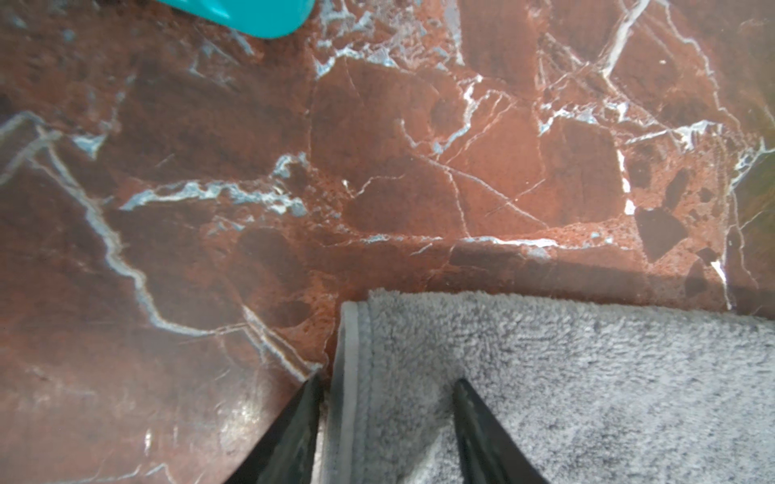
> To move the teal basket near (267, 19) closer to the middle of the picture, which way would it have to go, right or left?
Right.
> Ignoring the half of the frame that the part of the grey towel near (623, 394) is in, which half remains to look at, left or right?
Left.
